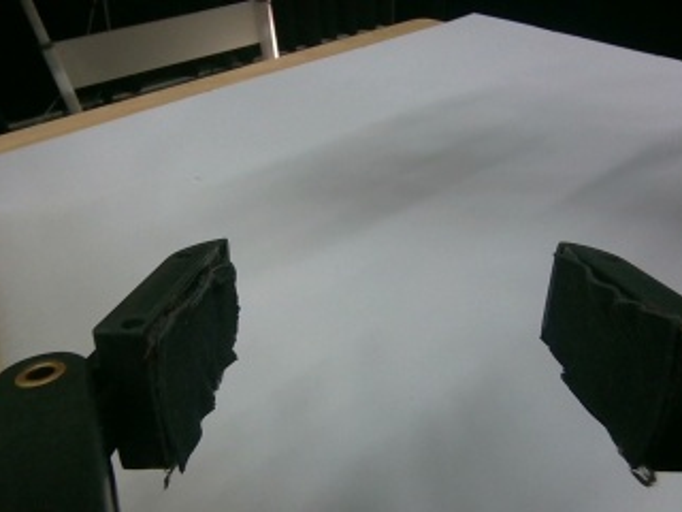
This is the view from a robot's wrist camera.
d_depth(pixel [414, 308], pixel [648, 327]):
17.3cm
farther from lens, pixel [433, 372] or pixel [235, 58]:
pixel [235, 58]
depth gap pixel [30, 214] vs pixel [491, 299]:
8.4cm
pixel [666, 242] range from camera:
27.0cm
